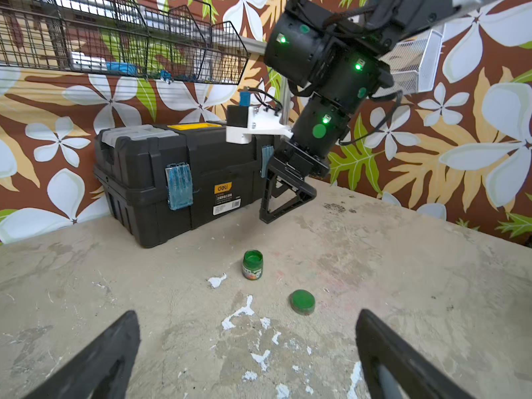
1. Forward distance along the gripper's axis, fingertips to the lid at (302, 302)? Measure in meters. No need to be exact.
0.15 m.
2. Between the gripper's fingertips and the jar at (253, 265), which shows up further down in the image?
The gripper's fingertips.
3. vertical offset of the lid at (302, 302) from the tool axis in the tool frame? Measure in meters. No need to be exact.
0.18 m down.
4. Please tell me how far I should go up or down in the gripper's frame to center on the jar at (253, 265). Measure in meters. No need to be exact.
0.16 m down.
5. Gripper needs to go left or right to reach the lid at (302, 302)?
Right.
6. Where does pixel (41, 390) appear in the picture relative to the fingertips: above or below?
Below.
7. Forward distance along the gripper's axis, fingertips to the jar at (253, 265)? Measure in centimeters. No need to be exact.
20 cm.
